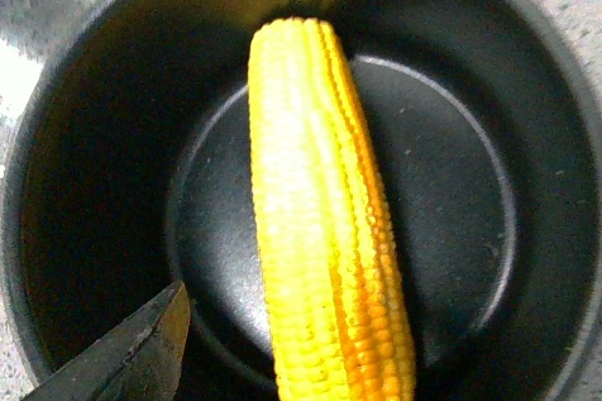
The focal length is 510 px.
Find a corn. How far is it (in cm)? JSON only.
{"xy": [344, 356], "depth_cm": 16.6}
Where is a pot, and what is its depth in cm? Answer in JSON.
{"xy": [128, 201], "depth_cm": 20.2}
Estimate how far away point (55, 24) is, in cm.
25.3
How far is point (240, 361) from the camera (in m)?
0.208
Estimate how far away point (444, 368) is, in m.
0.194
